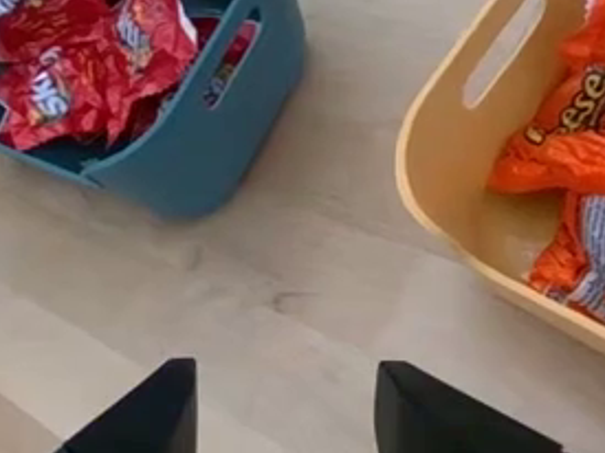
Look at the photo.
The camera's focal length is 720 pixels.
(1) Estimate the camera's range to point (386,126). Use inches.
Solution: 12.8 in.
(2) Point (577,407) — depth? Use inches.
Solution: 9.8 in.
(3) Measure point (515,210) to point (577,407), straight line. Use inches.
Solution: 2.9 in.
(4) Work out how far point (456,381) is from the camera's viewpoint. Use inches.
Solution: 10.4 in.
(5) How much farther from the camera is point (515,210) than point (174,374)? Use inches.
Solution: 7.1 in.
